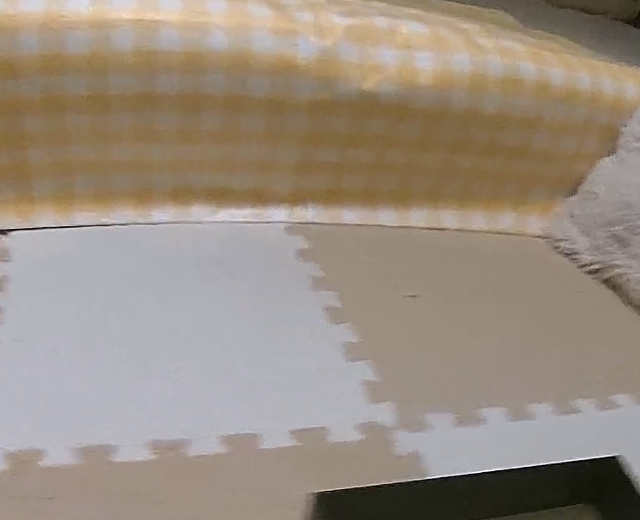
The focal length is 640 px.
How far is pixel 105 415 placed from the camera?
0.403m

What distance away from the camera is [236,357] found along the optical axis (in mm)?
478

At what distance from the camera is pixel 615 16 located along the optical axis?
187.0 cm

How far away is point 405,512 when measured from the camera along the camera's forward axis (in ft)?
1.051

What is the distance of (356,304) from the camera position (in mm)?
563

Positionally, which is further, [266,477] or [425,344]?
[425,344]

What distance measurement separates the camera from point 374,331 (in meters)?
0.534

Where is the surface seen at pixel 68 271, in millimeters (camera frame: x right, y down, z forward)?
(-222, 4, 540)

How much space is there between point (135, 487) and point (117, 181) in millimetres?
338

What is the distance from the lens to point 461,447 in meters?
0.432

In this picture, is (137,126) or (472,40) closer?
(137,126)

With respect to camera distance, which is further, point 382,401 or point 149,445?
point 382,401

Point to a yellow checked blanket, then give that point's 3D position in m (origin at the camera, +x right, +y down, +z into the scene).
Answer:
(218,106), at (-0.089, -0.141, 0.566)

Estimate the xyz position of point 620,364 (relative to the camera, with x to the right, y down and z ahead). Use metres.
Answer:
(0.290, 0.090, 0.563)

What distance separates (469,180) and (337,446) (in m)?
0.394

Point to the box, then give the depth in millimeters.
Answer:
[475,500], 331 millimeters

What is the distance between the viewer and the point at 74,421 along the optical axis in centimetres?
39.4

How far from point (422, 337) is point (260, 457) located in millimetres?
200

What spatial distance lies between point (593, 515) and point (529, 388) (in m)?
0.155
